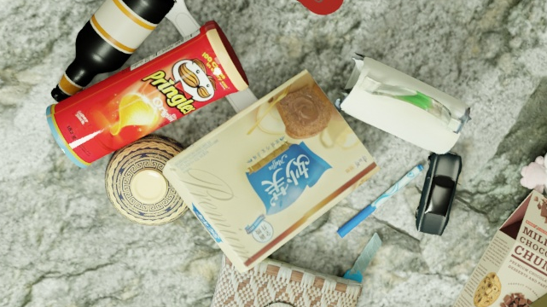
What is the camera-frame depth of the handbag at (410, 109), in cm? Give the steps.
Edge pixels: (347, 80), (460, 132)
Physical size parallel to the image plane: about 14.6 cm
Size in pixels = sqrt((460 - 347)^2 + (132 - 80)^2) = 124 px
Focal length: about 780 px
Distance = focal length * physical size / size in pixels = 780 * 14.6 / 124 = 91.8 cm
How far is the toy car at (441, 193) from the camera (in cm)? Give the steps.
Edge pixels: (448, 152), (429, 234)
Physical size parallel to the image plane: about 10.9 cm
Size in pixels = sqrt((448 - 429)^2 + (234 - 152)^2) = 84 px
Distance = focal length * physical size / size in pixels = 780 * 10.9 / 84 = 101.2 cm
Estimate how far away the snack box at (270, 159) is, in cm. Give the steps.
Edge pixels: (202, 216), (341, 113)
Physical size parallel to the image plane: about 20.4 cm
Size in pixels = sqrt((341 - 202)^2 + (216 - 113)^2) = 173 px
Distance = focal length * physical size / size in pixels = 780 * 20.4 / 173 = 92.0 cm
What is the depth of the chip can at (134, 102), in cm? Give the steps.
Edge pixels: (56, 142), (235, 52)
Physical size parallel to the image plane: about 23.0 cm
Size in pixels = sqrt((235 - 56)^2 + (142 - 52)^2) = 200 px
Distance = focal length * physical size / size in pixels = 780 * 23.0 / 200 = 89.7 cm
